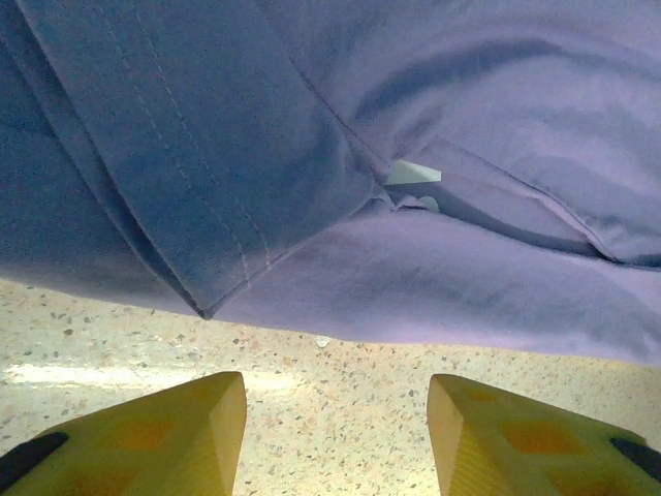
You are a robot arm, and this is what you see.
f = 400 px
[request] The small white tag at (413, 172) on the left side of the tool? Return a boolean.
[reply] False
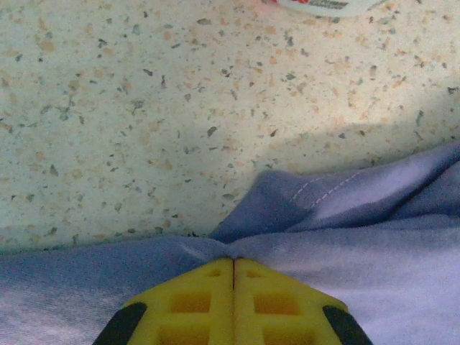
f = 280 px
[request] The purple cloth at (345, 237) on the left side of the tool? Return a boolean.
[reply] False
